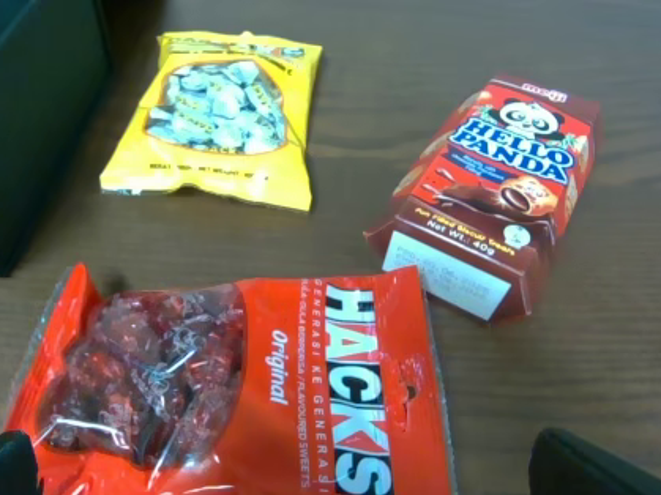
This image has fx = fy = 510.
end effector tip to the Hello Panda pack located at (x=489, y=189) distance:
186 millimetres
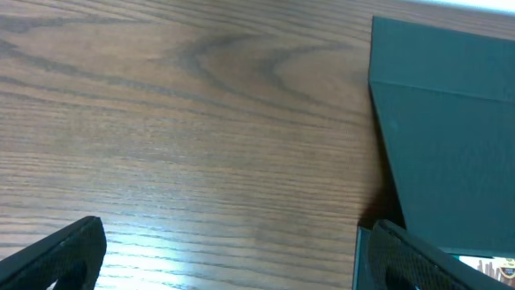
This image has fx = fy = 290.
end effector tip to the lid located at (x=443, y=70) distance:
367 millimetres
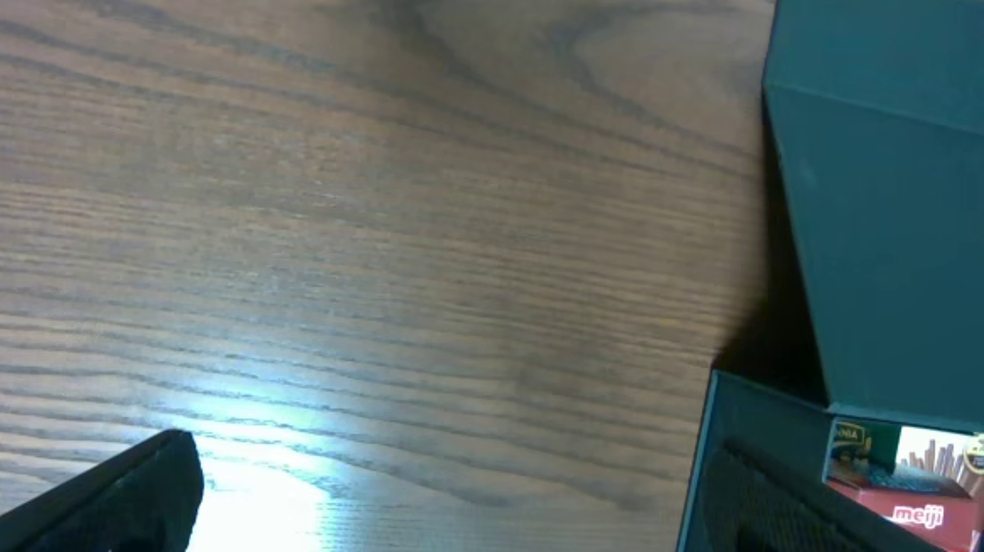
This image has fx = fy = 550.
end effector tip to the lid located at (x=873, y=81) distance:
364 millimetres
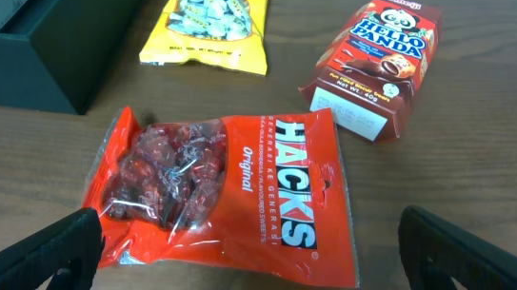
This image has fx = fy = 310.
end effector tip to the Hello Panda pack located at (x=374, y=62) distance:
186 millimetres
